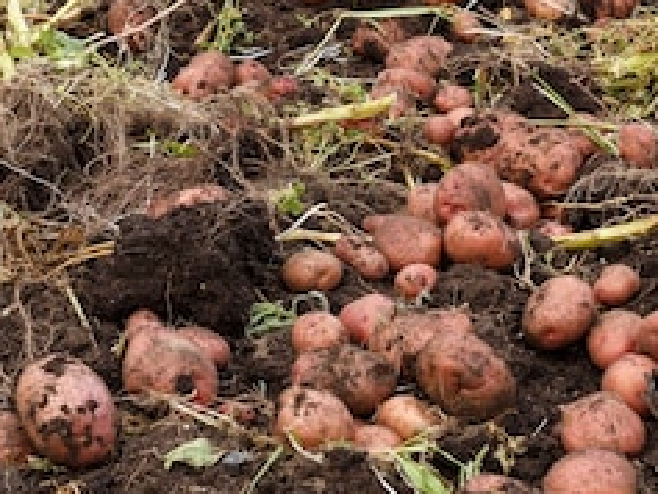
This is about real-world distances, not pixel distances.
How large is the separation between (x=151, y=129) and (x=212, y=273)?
20.0 inches

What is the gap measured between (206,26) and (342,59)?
0.29 m

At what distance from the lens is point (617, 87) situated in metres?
3.13

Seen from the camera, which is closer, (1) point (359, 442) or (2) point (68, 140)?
(1) point (359, 442)

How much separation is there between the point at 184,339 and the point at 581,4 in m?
1.38

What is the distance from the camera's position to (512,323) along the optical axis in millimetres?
2558

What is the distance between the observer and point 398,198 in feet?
9.40

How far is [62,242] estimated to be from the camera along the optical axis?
269cm

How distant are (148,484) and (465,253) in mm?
693

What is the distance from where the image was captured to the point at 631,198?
2756mm

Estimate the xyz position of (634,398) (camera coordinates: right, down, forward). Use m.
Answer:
(0.45, 0.22, 2.37)

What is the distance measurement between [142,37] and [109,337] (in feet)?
3.11

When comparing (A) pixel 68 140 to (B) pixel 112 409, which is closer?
(B) pixel 112 409

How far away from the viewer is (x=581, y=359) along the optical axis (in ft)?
8.27

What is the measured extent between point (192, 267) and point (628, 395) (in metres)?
0.70

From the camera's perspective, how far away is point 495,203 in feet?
9.00

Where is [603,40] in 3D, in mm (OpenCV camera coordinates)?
(562, -424, 3260)

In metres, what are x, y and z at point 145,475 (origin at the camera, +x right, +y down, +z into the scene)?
(-0.25, 0.31, 2.26)

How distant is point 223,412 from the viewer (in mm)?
2377

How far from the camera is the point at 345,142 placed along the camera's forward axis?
9.83ft
